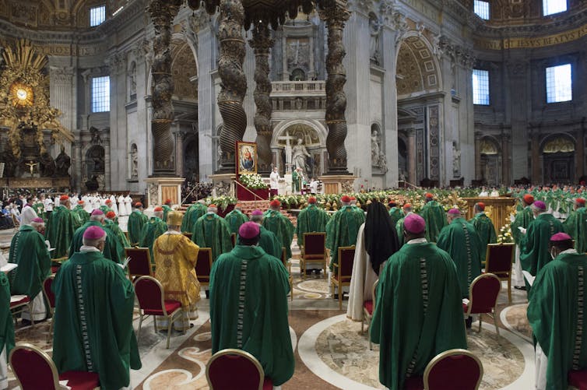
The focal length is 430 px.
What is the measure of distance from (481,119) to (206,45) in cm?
2477

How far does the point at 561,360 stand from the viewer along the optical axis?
3.12 meters

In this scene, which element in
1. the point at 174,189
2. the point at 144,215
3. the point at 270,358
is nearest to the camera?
the point at 270,358

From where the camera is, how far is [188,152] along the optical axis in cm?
3300

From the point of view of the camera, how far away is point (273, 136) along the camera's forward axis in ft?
77.8

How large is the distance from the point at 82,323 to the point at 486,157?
131ft

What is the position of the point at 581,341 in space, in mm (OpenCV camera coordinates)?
(2110, 1071, 3162)

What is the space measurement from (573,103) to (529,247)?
3588cm

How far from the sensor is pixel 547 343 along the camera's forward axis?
3.20m

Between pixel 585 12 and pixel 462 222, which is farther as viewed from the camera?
pixel 585 12

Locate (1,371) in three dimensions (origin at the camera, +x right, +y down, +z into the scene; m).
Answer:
(-2.67, 1.62, 3.96)

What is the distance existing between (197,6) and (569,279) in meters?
13.8

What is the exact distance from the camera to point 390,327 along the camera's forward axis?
3.21m

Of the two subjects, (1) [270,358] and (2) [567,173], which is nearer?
(1) [270,358]

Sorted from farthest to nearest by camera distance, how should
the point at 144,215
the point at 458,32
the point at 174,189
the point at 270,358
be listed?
the point at 458,32 > the point at 174,189 > the point at 144,215 > the point at 270,358

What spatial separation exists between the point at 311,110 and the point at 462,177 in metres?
15.0

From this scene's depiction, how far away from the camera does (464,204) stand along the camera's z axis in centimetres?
1112

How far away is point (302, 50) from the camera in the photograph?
82.3 ft

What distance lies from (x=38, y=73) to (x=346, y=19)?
29.8 m

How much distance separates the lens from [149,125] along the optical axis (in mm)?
30078

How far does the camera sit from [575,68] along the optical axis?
3512 centimetres

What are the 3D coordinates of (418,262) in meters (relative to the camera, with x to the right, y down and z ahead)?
(0.91, 0.49, 3.13)
